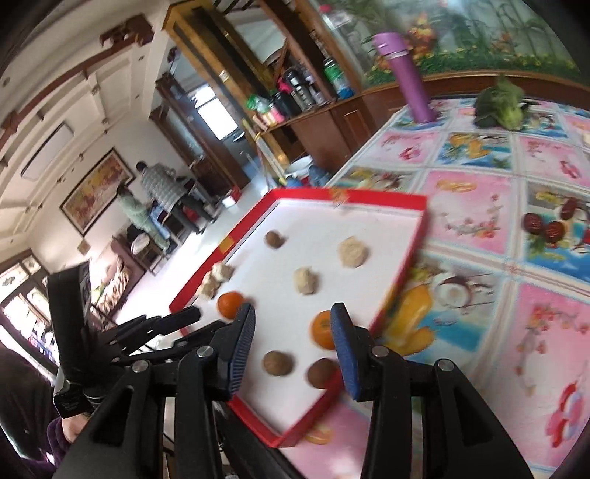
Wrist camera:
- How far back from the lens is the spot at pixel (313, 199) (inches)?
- I'd estimate 13.0 inches.
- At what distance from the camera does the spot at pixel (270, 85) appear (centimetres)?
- Estimated at 175.7 centimetres.
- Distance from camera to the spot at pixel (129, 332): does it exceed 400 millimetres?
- No
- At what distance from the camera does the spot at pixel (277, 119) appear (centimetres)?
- The depth is 163.8 centimetres.
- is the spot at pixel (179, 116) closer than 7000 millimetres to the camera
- Yes
